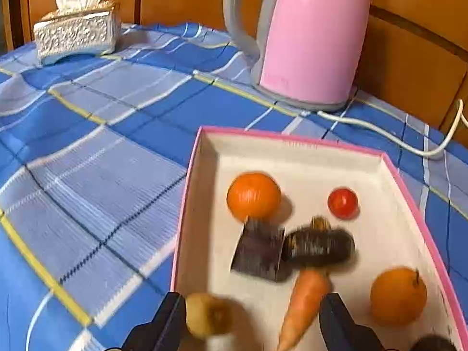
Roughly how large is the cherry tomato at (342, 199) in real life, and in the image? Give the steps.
Real size ~ 2.6 cm
Edge pixels: (342, 187), (342, 219)
Size in pixels = 219 - 187 = 32 px
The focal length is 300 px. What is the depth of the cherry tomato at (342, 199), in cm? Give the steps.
Distance from the camera = focal length * real size / size in pixels = 300 * 2.6 / 32 = 24.4 cm
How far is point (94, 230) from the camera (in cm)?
19.6
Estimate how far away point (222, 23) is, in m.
0.54
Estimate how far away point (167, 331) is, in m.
0.09
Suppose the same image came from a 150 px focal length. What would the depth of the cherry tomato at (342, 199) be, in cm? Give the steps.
Distance from the camera = focal length * real size / size in pixels = 150 * 2.6 / 32 = 12.2 cm
